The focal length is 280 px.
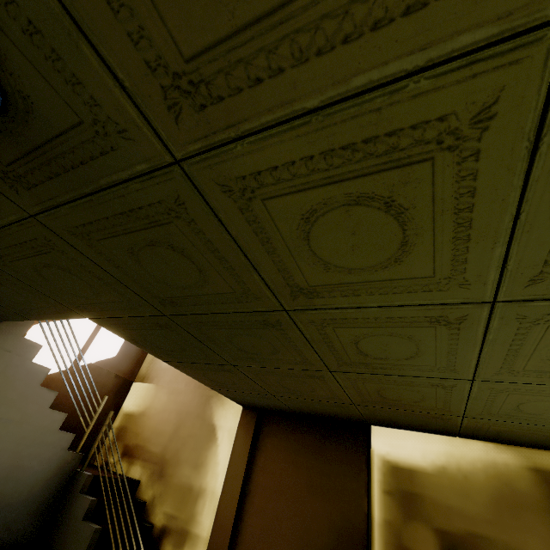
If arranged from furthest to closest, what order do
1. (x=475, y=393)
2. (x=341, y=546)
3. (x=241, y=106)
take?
(x=341, y=546), (x=475, y=393), (x=241, y=106)

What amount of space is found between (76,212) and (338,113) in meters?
1.25

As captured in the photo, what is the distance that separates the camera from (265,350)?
2236mm

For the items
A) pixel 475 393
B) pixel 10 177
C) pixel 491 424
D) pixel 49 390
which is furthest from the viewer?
pixel 49 390

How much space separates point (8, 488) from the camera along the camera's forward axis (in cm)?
332

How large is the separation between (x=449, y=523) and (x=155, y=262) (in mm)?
3881

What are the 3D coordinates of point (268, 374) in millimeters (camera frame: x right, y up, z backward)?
(-65, -996, -2760)

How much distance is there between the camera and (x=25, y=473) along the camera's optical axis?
3.47 m

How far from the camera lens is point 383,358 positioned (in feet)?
6.25

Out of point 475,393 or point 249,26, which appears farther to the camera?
point 475,393

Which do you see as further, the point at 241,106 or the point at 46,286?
the point at 46,286

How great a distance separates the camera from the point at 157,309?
203 centimetres

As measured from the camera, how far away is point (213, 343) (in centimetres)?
236

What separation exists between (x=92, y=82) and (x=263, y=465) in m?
4.54

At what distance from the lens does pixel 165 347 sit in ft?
9.03

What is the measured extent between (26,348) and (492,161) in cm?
495

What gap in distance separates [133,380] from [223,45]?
669 centimetres

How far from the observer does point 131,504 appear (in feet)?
11.0

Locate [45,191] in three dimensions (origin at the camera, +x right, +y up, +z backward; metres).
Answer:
(-1.02, 0.37, -1.22)

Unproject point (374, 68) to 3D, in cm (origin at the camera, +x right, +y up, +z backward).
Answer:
(23, 48, -64)

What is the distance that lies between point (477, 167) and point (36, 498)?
219 inches

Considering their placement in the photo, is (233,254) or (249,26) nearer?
(249,26)

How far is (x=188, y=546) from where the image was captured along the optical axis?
3.69 metres
